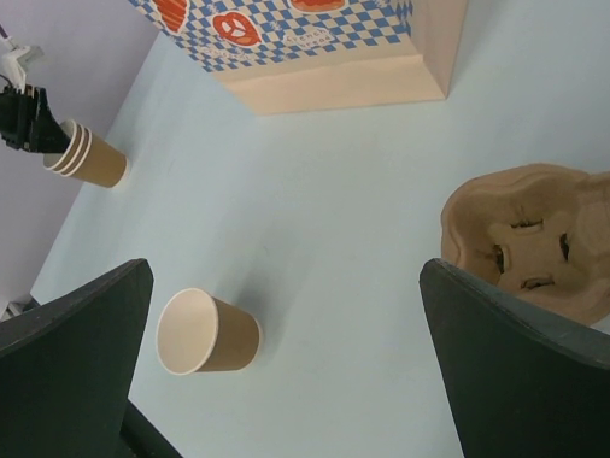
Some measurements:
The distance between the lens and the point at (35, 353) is 3.2 inches.
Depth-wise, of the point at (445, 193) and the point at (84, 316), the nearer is the point at (84, 316).
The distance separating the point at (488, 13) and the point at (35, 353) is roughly 21.5 inches.
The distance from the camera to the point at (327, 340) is 19.1 inches.
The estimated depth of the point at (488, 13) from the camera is 19.6 inches.
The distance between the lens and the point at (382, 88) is 19.9 inches.
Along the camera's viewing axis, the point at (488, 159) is 17.6 inches out.
